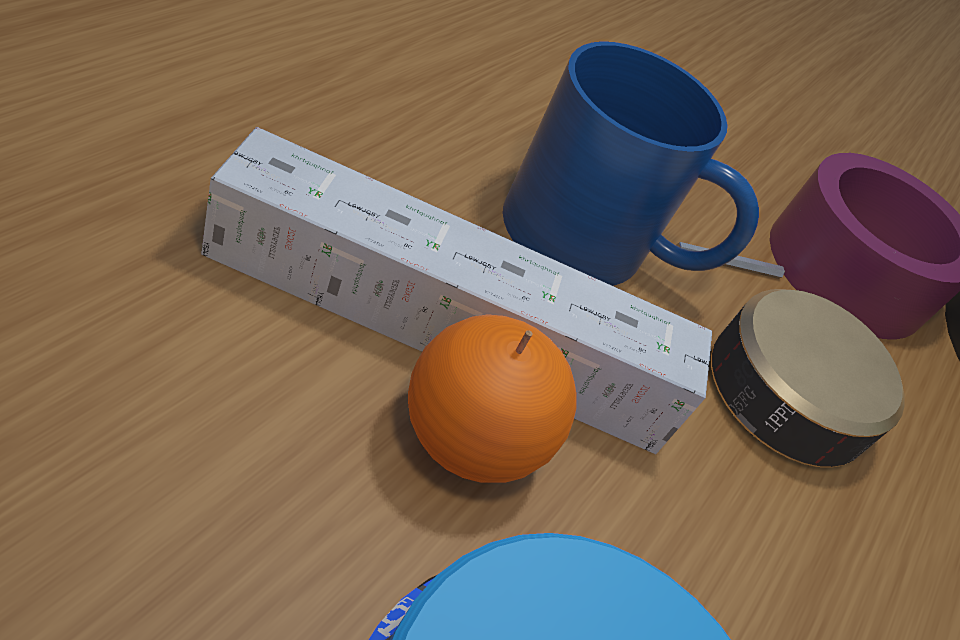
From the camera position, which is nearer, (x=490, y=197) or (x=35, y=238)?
(x=35, y=238)

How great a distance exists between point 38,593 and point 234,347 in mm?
112

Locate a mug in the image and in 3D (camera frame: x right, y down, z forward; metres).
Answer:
(619, 175), at (0.061, -0.063, 0.375)

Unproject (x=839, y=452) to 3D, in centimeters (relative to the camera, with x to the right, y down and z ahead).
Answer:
(16.0, 5.9, 38.1)

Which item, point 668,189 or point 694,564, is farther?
point 668,189

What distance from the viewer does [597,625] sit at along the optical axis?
0.169 metres

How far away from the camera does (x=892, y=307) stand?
0.458 metres

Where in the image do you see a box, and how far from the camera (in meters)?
(447, 280), 0.333 meters

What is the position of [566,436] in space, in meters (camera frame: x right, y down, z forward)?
(0.032, 0.043, 0.313)

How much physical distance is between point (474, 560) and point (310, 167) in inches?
8.73

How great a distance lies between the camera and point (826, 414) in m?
0.368

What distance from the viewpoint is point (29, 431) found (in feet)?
0.941

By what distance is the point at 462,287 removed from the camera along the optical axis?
333 mm

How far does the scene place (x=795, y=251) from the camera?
0.478 m

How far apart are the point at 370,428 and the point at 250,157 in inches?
4.65

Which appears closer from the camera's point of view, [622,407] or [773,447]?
[622,407]

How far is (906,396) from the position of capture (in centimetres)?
45.1

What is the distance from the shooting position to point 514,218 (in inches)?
16.77

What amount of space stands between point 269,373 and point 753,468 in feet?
0.703
